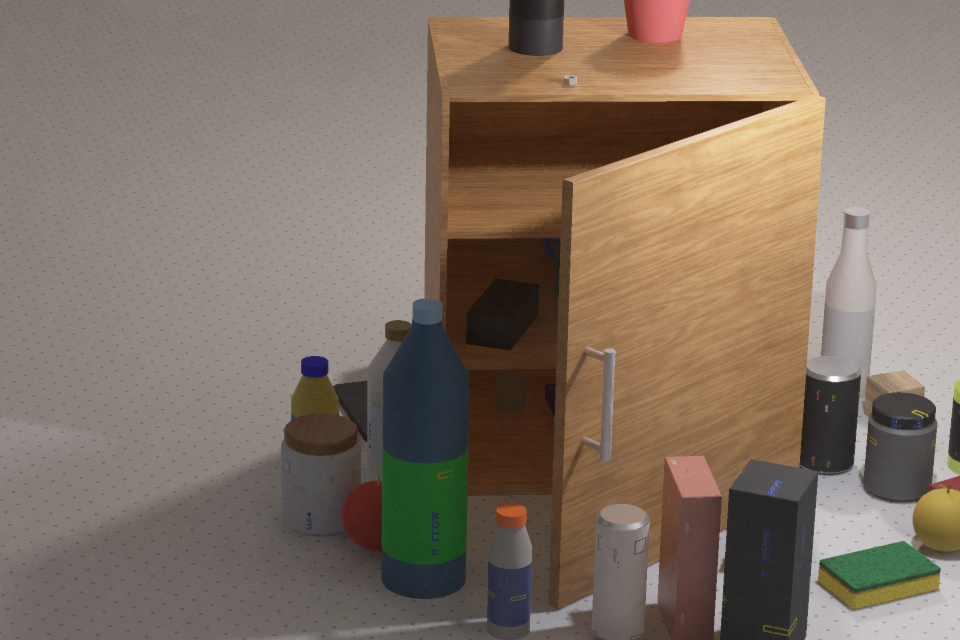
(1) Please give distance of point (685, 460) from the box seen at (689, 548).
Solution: Approximately 0.10 metres.
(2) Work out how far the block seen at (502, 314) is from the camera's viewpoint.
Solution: Approximately 3.09 metres.
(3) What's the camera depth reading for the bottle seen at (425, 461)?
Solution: Approximately 2.84 metres.
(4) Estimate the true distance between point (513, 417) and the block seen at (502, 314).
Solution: Approximately 0.24 metres.
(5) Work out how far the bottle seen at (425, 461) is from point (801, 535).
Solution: Approximately 0.39 metres.
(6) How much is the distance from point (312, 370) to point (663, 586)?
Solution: Approximately 0.48 metres.
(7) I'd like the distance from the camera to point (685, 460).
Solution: Approximately 2.83 metres.
